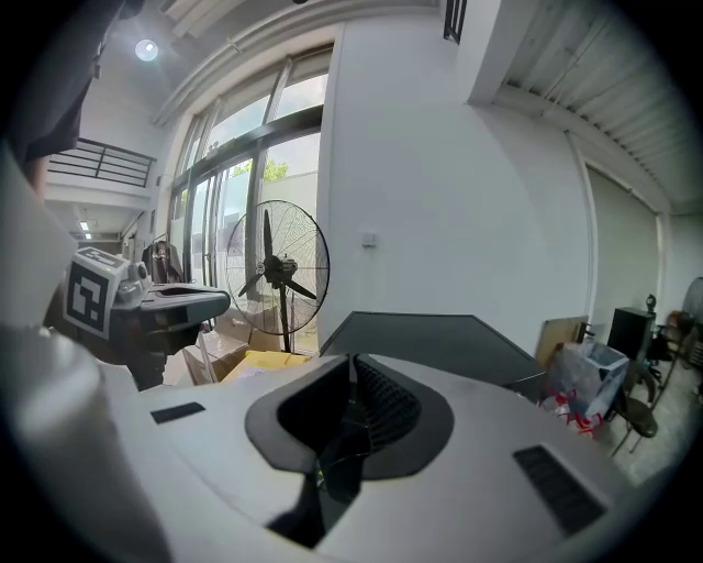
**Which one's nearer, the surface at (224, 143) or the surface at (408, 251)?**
the surface at (408, 251)

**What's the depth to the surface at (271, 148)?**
63.9 inches

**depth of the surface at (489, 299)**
37.6 inches

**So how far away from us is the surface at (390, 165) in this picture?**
41.1 inches

